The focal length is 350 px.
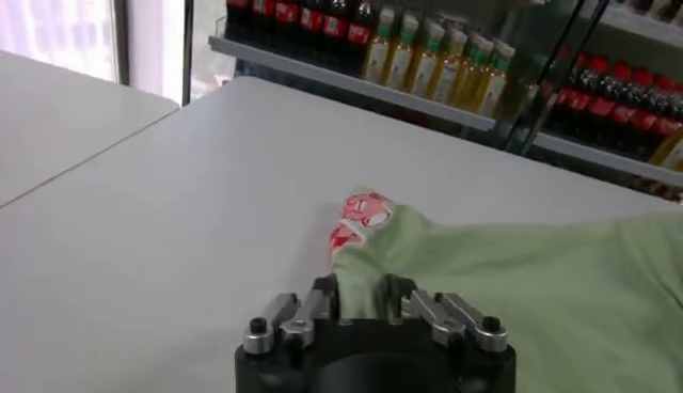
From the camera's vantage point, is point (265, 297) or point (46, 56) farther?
point (46, 56)

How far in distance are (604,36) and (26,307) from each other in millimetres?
1605

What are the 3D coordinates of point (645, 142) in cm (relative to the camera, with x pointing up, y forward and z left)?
(18.5, 108.8, -94.7)

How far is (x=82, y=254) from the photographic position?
0.652ft

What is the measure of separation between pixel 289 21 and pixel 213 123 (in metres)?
0.745

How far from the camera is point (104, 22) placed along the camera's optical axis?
165.1 cm

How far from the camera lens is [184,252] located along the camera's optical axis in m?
0.220

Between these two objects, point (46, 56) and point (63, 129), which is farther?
point (46, 56)

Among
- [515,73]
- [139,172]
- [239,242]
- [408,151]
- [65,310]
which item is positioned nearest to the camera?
[65,310]

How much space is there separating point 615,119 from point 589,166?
298mm

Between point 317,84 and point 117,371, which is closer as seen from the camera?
point 117,371

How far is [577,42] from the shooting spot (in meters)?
0.862

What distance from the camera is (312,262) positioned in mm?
244

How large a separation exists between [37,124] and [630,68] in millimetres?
1509

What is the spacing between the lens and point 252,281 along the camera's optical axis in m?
0.216

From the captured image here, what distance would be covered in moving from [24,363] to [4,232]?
0.300ft

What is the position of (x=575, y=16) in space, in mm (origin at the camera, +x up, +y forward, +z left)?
(449, 845, -567)

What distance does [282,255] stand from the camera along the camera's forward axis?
0.241m

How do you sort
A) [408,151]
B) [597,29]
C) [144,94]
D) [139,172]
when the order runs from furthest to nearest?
1. [597,29]
2. [408,151]
3. [144,94]
4. [139,172]

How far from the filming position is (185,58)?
969mm

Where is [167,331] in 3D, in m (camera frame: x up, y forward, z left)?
(-0.065, 0.175, 0.087)

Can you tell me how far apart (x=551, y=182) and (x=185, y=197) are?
1.617 feet

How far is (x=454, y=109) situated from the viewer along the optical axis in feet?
3.446
